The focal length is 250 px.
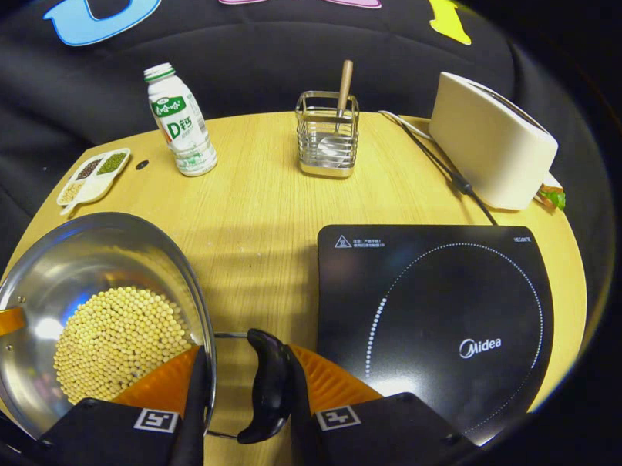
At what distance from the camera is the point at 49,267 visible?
13.8 cm

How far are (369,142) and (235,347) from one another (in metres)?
0.39

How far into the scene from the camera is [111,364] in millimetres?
128

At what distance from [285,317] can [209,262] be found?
0.349 ft

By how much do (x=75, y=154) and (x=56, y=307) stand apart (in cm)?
67.1

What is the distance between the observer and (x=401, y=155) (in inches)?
14.73

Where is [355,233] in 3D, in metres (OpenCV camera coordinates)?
(0.040, 0.001, 0.218)

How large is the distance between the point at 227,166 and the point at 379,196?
0.739ft

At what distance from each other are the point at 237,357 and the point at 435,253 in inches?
8.00

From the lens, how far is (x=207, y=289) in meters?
0.23

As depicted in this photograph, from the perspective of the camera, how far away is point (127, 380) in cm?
12.3

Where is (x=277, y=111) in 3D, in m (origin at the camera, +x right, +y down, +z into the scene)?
(-0.065, -0.348, 0.553)

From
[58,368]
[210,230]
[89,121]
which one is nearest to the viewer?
[58,368]

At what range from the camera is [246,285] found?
0.759ft

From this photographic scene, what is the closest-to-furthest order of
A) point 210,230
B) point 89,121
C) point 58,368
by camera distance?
point 58,368 → point 210,230 → point 89,121

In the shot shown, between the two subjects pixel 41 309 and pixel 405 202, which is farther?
pixel 405 202

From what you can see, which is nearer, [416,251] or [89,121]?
[416,251]

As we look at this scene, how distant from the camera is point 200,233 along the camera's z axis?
0.27m

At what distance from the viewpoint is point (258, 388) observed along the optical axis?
0.09 m

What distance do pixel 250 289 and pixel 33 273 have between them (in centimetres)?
23.6

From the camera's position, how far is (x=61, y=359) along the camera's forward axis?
4.49 inches

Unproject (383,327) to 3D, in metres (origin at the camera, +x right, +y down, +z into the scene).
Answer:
(0.058, 0.076, 0.166)

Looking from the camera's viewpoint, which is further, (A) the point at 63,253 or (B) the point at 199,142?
(B) the point at 199,142
